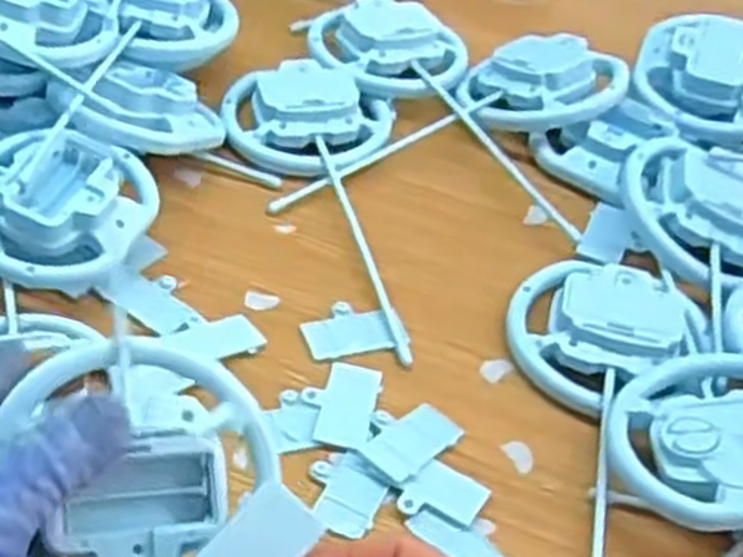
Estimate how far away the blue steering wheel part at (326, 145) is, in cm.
58.8
